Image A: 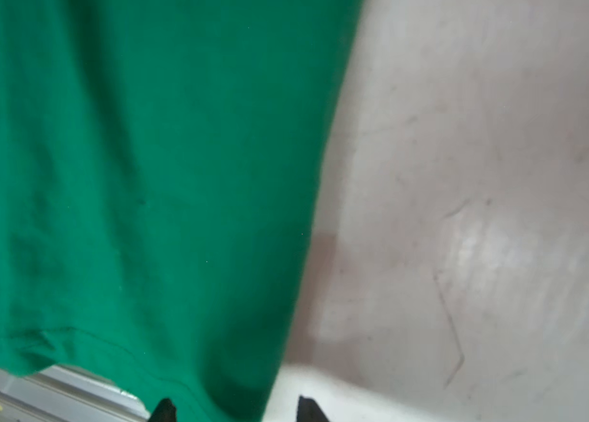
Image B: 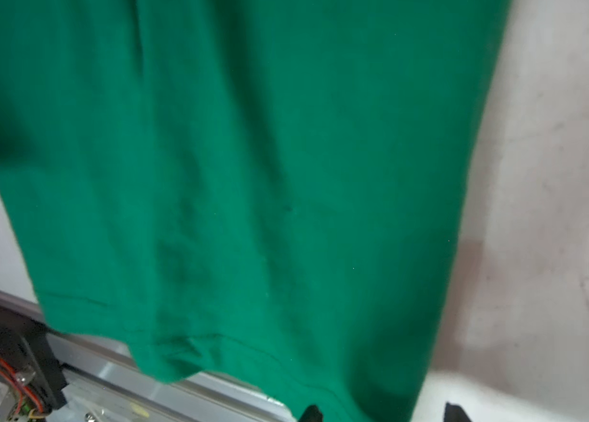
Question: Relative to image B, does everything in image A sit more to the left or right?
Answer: Left

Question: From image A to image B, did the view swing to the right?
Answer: No

